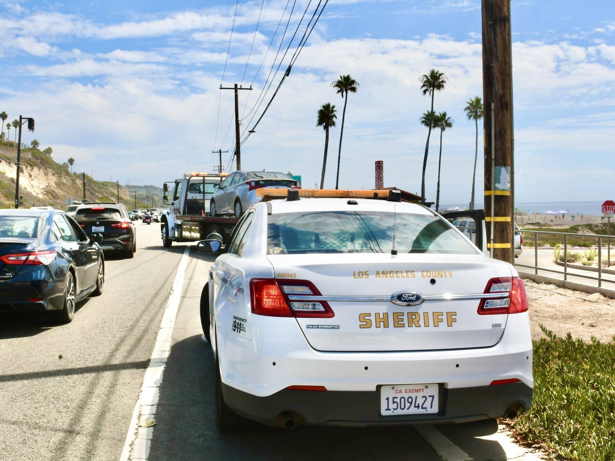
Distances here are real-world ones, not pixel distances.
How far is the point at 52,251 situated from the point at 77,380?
2.72 meters

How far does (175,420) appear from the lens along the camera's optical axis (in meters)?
4.54

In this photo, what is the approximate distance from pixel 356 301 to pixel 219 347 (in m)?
1.16

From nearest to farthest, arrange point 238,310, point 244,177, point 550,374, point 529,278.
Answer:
point 238,310 → point 550,374 → point 529,278 → point 244,177

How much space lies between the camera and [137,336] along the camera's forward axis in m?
7.41

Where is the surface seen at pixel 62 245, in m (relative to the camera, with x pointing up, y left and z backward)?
(-0.20, 3.28, -8.27)

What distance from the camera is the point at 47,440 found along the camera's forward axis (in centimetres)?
415

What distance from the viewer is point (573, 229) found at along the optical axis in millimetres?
54938

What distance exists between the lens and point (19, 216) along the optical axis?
27.3 ft

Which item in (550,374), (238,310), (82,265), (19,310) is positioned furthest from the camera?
(82,265)

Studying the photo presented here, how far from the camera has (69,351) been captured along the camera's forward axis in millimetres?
6599

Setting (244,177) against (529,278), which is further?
(244,177)

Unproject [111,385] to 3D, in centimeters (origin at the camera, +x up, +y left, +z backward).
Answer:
(-136, 172, -539)

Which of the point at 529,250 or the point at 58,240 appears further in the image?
the point at 529,250

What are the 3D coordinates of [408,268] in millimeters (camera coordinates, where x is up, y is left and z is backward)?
(-222, -584, -3548)

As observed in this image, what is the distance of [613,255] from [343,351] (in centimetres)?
1272

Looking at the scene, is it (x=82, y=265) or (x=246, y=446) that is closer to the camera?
(x=246, y=446)

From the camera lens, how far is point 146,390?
526 cm

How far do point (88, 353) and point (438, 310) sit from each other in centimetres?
438

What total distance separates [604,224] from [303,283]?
61.7 m

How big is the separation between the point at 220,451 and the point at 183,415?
766 millimetres

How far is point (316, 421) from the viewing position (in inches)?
133

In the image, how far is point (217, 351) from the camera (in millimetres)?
4271
